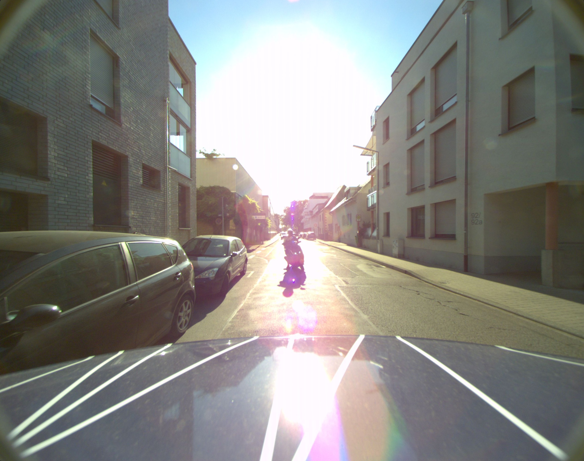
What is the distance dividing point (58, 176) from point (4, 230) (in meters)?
1.41

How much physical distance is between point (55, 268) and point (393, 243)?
13355 mm

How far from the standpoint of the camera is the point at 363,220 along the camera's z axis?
20.0 m

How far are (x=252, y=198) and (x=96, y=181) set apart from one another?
75.3 ft

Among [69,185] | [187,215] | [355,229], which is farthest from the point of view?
[355,229]

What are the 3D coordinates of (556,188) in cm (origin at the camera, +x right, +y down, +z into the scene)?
(638, -108, 498)

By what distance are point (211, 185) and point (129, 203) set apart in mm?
15000

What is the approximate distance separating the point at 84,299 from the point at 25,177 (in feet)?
14.8

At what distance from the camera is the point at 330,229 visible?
36.7 metres

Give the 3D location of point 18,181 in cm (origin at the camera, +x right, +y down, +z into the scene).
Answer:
(-541, -101, 403)

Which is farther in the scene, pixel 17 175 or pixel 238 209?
pixel 238 209

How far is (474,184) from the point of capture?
7.06 meters

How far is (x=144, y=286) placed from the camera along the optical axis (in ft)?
8.08

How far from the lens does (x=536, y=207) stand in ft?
22.2

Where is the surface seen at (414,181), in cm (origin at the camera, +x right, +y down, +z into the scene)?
(630, -266, 1061)

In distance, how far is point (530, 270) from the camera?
6.79 meters

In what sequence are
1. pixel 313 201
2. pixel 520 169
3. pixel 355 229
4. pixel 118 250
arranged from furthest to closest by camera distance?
pixel 313 201 → pixel 355 229 → pixel 520 169 → pixel 118 250

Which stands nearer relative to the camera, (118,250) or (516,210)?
(118,250)

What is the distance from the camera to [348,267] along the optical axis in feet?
36.2

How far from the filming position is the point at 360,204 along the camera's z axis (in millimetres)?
19959

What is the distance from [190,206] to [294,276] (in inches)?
271

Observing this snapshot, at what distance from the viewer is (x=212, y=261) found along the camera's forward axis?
5471 mm
